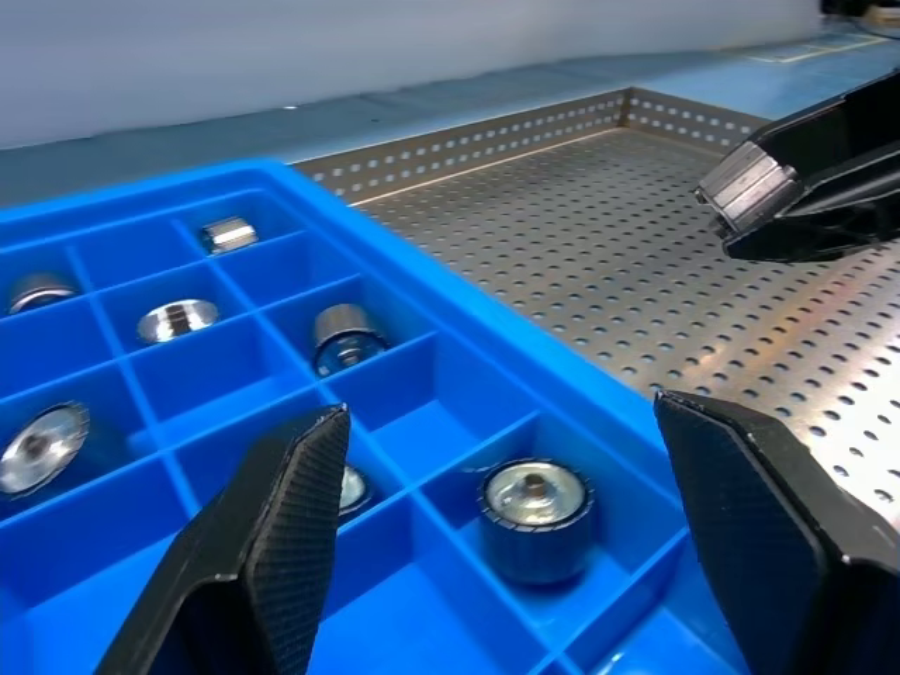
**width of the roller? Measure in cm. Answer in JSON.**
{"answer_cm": 3.1}

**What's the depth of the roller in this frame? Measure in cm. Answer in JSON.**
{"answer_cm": 16.2}

